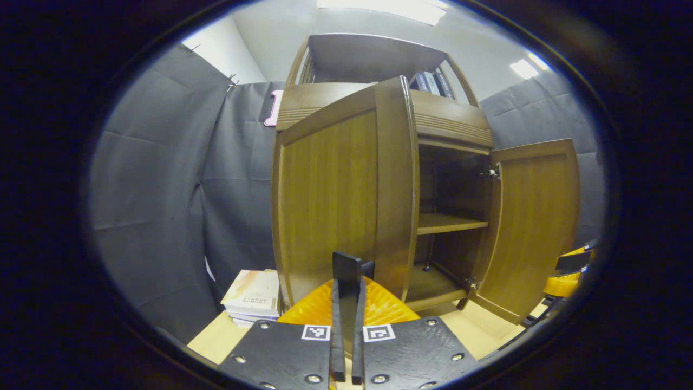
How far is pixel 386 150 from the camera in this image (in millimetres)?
115

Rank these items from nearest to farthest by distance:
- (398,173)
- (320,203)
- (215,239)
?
(398,173) < (320,203) < (215,239)

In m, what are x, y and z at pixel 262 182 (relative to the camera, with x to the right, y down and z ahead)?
(-0.387, -0.077, 0.739)

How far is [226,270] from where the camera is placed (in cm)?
64.5

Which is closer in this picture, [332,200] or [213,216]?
[332,200]

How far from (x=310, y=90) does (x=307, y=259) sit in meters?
0.24

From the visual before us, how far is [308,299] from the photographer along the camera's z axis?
0.310 feet

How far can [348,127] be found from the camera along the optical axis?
0.450ft

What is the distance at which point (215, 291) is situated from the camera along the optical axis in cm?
61.3

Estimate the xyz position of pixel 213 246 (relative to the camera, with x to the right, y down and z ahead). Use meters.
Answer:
(-0.647, 0.271, 0.633)

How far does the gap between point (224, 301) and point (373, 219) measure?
29.3cm

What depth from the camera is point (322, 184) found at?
0.503 ft

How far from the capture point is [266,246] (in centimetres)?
72.6

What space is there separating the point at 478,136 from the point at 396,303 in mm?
310

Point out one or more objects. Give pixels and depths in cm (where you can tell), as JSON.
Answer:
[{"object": "shoe cabinet", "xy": [449, 122], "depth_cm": 21.1}, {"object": "inner shelf", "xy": [446, 223]}, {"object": "table", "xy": [214, 338]}]

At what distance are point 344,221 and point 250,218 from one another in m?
0.73

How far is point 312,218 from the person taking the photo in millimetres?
161

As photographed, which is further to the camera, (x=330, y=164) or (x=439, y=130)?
(x=439, y=130)
